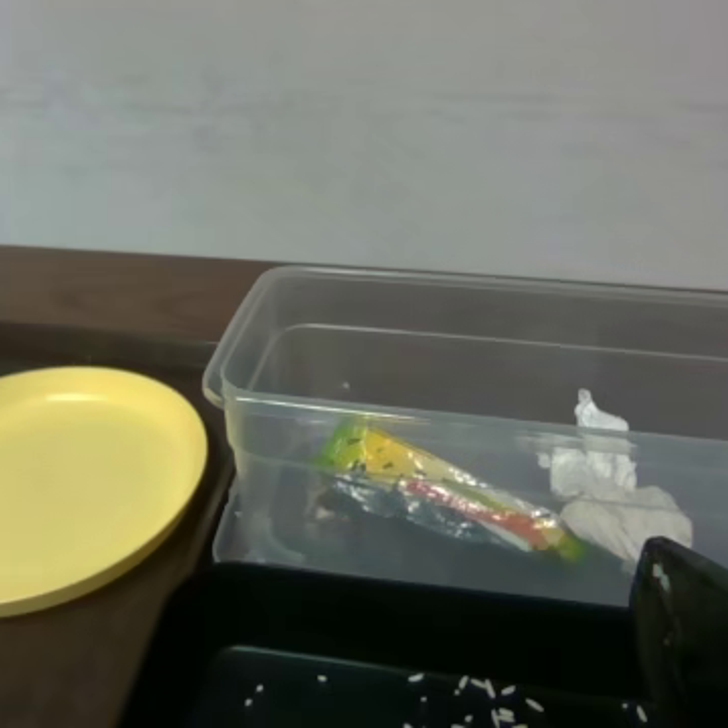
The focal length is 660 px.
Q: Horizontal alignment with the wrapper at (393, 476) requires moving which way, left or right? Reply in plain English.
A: Hmm, right.
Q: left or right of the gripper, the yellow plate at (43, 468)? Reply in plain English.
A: Pretty sure it's left.
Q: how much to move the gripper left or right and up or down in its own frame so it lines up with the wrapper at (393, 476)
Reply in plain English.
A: Move the gripper 4.0cm right and 8.8cm down.
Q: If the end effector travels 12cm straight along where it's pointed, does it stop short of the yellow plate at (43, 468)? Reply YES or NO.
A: YES
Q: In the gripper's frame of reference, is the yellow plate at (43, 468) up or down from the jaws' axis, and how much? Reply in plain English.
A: Move the gripper 13.5cm down.
